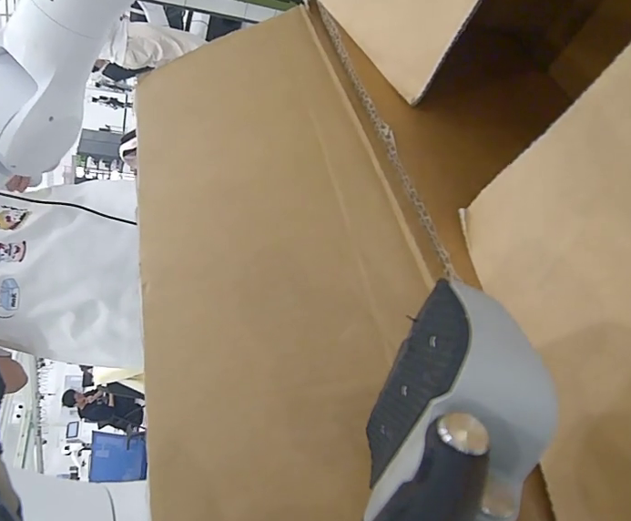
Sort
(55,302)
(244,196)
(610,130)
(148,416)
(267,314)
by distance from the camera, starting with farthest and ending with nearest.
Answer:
(55,302) → (244,196) → (267,314) → (148,416) → (610,130)

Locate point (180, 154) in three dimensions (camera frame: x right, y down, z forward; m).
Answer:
(-0.077, -0.060, 0.239)

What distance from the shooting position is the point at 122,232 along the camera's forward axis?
69.3cm

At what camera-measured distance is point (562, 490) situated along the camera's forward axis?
12.3 centimetres

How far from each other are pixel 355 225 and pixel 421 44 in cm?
7.6

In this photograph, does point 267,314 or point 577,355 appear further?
point 267,314

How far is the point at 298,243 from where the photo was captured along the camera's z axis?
190 mm

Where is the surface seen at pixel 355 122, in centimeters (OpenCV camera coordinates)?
(1.7, -6.6, 22.2)

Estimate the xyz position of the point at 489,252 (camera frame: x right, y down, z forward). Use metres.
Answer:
(0.058, -0.002, 0.167)

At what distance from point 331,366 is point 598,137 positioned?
3.84 inches

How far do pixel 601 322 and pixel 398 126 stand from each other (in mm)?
120

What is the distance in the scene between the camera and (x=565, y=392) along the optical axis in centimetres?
13.0

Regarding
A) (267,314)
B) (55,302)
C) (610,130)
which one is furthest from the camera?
(55,302)

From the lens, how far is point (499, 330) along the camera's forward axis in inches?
3.76

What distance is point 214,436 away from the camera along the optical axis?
14.0cm

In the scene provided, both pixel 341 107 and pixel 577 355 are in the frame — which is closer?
pixel 577 355

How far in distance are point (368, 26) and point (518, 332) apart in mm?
177

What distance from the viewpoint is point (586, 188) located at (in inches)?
5.16

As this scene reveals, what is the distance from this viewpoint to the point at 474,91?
23.7 centimetres

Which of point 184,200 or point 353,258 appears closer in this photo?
point 353,258

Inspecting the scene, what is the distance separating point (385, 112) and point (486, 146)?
48 mm

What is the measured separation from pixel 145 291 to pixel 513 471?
0.155 metres

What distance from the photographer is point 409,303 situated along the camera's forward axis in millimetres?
165
